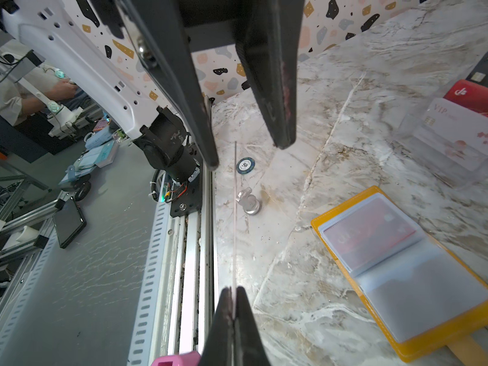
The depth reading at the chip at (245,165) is 41.9 cm.
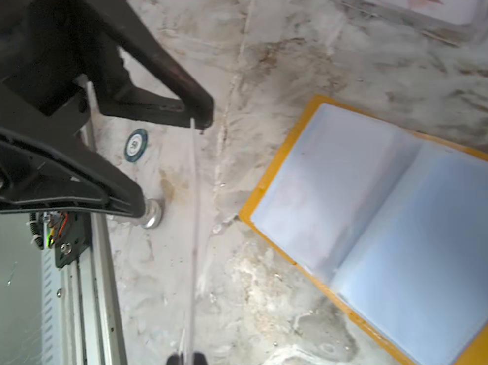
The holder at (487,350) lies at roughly 16.6 cm from the camera.
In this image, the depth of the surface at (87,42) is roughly 14.4 cm.
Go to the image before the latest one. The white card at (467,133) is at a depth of 26.2 cm.
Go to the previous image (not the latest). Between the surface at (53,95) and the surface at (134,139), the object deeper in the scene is the surface at (53,95).
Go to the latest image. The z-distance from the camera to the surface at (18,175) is 12.2 cm.
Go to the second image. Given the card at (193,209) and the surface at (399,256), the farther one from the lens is the card at (193,209).
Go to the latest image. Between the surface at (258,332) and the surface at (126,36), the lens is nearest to the surface at (126,36).
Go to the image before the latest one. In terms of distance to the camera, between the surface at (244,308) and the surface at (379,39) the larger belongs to the surface at (379,39).
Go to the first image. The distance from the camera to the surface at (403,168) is 30.5 cm.
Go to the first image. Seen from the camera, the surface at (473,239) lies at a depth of 23.7 cm.
